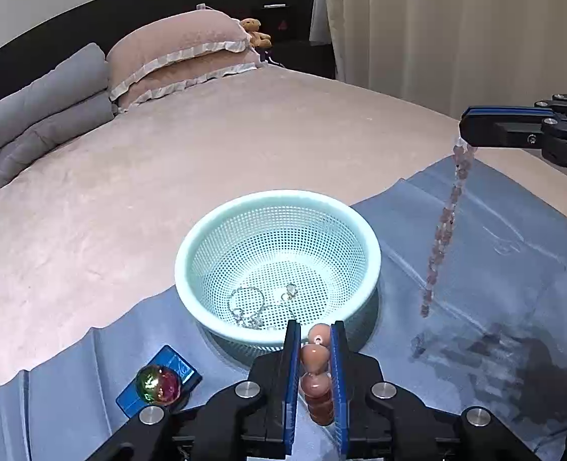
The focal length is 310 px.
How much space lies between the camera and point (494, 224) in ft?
1.303

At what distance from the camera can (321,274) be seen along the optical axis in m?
0.370

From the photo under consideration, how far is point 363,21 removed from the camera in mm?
1284

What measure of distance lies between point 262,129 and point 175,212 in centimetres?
32.8

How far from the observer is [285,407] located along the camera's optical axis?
0.231 feet

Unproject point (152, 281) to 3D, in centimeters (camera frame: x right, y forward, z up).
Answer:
(-17.5, 38.4, -6.4)

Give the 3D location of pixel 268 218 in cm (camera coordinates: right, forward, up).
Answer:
(-1.9, 39.0, 1.5)

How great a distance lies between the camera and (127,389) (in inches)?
10.14

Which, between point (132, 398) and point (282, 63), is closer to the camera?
point (132, 398)

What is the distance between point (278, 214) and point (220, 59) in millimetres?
1126

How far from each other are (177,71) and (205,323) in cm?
124.8

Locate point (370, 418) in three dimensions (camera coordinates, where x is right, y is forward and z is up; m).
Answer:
(0.021, 0.066, -0.047)

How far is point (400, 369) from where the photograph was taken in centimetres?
27.3

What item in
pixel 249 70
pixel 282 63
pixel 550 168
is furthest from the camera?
pixel 282 63

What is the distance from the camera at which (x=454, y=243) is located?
38.3 centimetres

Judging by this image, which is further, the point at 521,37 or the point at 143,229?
the point at 521,37

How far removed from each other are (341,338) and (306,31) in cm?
203.3

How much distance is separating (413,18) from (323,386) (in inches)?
58.47

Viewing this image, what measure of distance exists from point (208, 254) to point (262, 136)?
40.9 centimetres

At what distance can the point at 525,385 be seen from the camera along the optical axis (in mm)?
221

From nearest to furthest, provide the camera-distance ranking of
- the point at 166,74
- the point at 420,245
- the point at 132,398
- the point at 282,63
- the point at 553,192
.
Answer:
the point at 132,398, the point at 420,245, the point at 553,192, the point at 166,74, the point at 282,63

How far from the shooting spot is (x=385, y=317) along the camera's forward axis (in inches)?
12.62

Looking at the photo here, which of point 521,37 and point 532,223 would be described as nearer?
point 532,223
